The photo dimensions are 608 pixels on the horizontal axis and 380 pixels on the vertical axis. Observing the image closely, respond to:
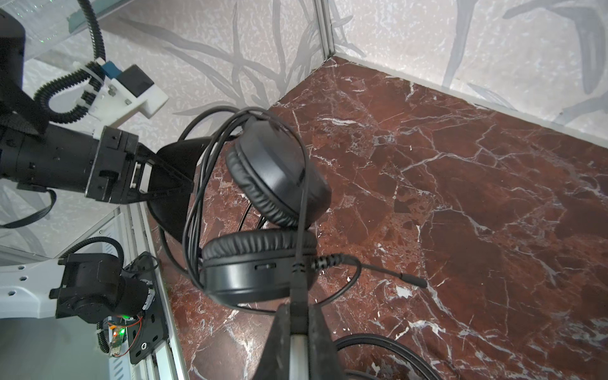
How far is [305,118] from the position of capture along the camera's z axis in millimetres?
571

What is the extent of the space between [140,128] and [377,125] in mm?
591

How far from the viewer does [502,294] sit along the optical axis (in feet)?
0.914

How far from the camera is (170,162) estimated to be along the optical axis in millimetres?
266

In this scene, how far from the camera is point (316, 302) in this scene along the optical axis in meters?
0.341

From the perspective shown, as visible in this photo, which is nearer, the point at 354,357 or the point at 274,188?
the point at 274,188

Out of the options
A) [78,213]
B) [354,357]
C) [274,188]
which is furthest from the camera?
[78,213]

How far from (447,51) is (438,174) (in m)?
0.268

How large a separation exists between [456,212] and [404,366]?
22.5 cm

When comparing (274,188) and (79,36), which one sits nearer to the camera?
(274,188)

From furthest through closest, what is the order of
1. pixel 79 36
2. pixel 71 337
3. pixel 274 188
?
pixel 71 337 → pixel 79 36 → pixel 274 188

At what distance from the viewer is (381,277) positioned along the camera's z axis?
331 millimetres

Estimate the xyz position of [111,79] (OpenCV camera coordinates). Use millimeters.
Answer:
(-202, -115, 234)

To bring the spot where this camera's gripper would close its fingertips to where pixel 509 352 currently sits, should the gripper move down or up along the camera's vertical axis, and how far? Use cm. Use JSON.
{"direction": "down", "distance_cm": 12.7}

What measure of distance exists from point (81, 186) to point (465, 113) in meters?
0.610

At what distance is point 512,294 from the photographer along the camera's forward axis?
0.906 feet

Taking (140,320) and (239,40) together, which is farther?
(239,40)

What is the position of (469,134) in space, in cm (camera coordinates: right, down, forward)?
(33.0, -10.2, 40.6)

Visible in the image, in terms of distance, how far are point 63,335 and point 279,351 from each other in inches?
26.38

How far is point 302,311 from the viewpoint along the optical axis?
8.6cm

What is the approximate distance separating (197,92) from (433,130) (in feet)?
1.920

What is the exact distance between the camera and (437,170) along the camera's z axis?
389 mm

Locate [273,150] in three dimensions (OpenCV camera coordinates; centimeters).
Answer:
(-1.6, -2.8, 15.3)

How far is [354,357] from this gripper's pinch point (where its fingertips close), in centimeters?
26.9

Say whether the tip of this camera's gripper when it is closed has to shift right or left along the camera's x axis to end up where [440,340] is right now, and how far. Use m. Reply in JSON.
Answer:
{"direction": "right", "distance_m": 0.188}

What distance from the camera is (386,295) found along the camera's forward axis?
31.7cm

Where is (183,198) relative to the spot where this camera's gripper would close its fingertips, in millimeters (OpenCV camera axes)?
(-145, -42, 184)
